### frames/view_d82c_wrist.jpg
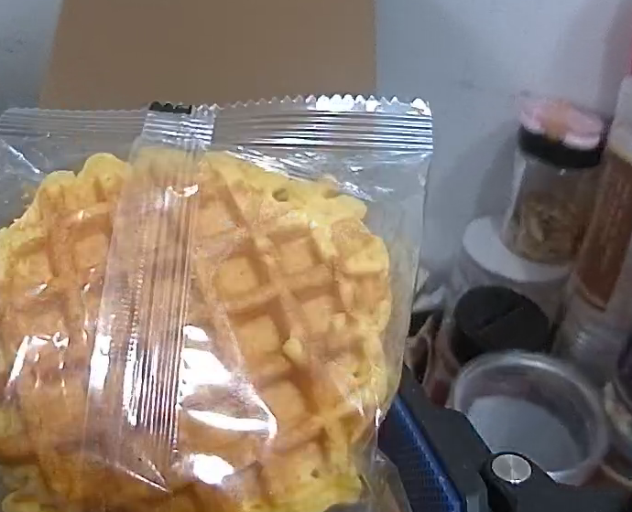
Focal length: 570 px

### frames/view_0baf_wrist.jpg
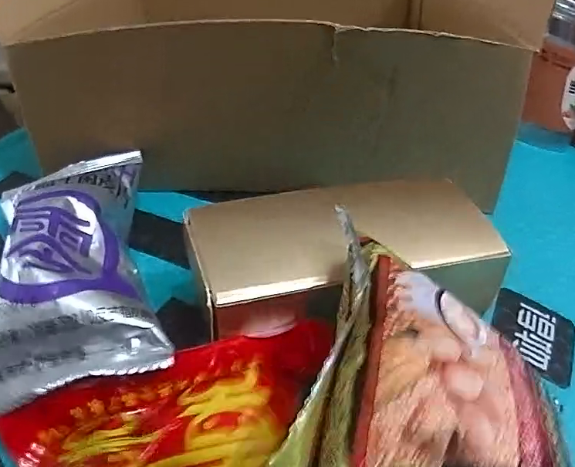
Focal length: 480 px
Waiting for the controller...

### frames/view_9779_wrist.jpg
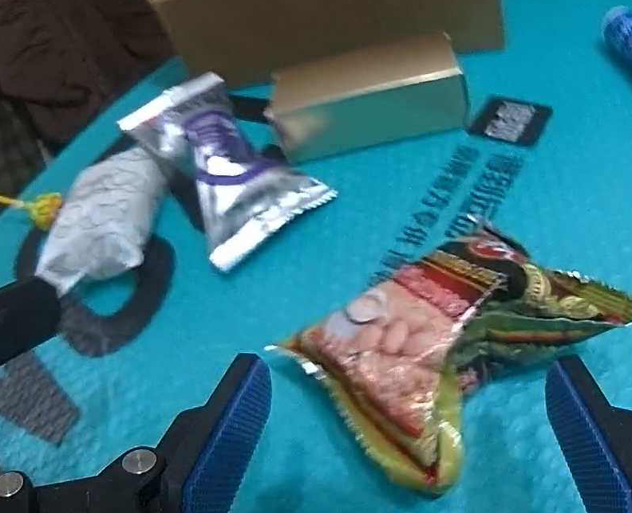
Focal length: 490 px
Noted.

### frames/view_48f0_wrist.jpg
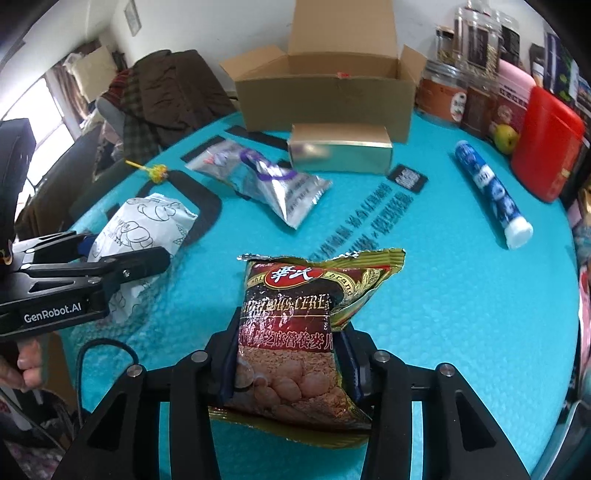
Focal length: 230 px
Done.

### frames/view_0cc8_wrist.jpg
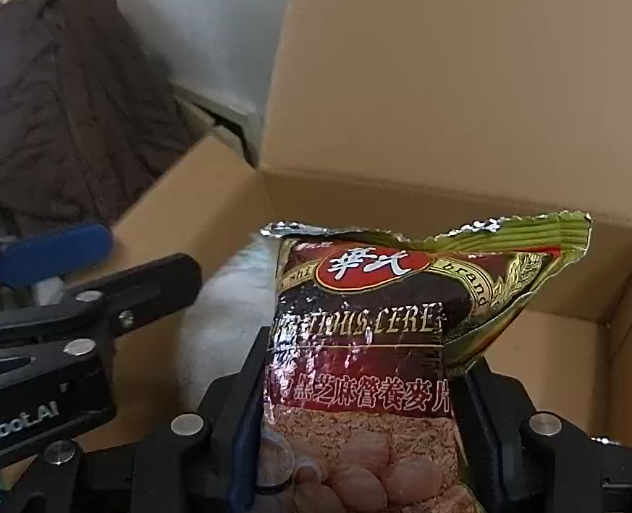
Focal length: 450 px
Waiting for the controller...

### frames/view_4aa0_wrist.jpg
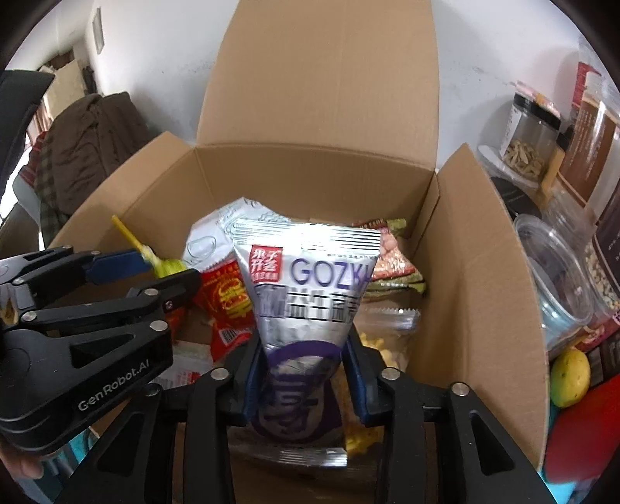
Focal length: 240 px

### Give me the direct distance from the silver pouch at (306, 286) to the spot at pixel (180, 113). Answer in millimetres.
803 mm.

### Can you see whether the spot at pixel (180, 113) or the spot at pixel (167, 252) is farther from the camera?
The spot at pixel (180, 113).

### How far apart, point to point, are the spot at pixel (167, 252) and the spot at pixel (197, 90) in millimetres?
532 mm.

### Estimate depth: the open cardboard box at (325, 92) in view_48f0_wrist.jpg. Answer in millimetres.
215 mm.

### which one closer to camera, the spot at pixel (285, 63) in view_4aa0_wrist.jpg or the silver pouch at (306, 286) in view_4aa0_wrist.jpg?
The silver pouch at (306, 286) in view_4aa0_wrist.jpg.

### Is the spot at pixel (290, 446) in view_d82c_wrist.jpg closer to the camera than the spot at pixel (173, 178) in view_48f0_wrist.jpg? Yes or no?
Yes.

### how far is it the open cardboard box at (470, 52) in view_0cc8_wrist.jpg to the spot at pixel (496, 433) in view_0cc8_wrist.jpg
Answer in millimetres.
197 mm.

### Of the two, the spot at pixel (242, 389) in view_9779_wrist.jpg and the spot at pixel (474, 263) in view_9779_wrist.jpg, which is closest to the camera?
The spot at pixel (242, 389) in view_9779_wrist.jpg.

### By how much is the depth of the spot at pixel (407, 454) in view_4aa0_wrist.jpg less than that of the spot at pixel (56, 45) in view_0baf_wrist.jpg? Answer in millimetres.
134 mm.

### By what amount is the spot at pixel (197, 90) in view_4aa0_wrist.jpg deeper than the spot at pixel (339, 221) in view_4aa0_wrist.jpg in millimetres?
221 mm.

